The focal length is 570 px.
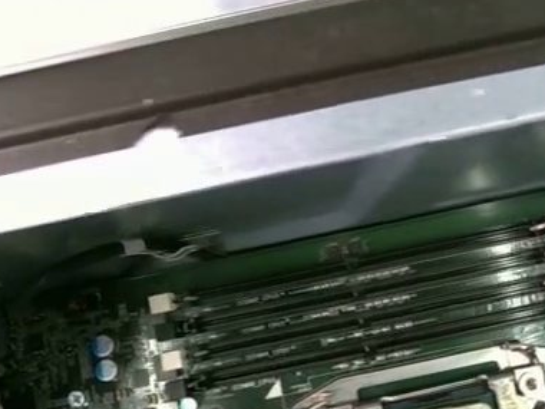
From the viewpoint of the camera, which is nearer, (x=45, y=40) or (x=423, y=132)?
(x=423, y=132)

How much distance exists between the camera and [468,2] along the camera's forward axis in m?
0.07

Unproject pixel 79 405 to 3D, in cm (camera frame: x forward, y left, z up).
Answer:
(20.4, 7.2, -7.5)

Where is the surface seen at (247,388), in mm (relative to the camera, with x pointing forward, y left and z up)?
(206, 9, -68)

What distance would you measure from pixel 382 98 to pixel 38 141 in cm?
4.2

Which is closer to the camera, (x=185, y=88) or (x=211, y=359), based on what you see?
(x=185, y=88)

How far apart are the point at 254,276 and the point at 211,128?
0.15 metres

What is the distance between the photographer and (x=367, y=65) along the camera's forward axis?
0.07 m

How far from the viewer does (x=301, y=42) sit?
0.07 metres

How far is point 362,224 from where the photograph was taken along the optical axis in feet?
0.69

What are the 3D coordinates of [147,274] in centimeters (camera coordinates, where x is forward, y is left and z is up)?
(21.3, 4.7, -2.7)

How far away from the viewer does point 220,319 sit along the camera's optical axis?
209 mm

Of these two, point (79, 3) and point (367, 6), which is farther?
point (79, 3)

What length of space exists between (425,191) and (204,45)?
118mm

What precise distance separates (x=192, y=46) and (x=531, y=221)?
0.18m

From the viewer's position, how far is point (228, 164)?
6.8 centimetres

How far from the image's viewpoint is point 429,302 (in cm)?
20.9

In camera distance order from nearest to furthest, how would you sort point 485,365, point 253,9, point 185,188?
1. point 185,188
2. point 485,365
3. point 253,9

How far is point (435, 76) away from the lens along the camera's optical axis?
0.07 meters

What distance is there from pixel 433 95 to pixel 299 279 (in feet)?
0.49

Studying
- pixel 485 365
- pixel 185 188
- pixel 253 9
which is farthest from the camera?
pixel 253 9

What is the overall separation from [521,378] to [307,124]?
171 mm

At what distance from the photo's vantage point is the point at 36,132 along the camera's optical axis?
0.225 ft
